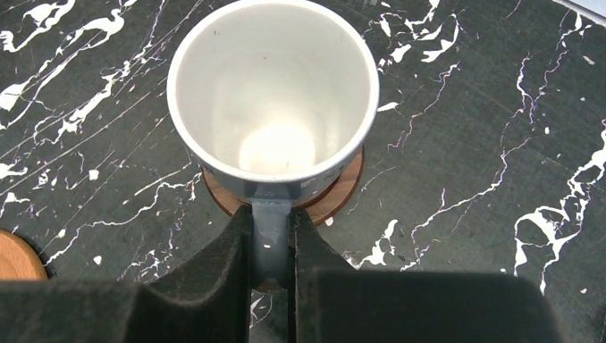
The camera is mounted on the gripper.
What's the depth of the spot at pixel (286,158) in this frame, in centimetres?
Around 17.1 centimetres
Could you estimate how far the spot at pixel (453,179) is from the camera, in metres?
Around 0.213 metres
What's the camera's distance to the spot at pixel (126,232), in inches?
Around 8.2 inches
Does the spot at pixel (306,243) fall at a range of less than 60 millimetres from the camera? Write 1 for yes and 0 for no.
0
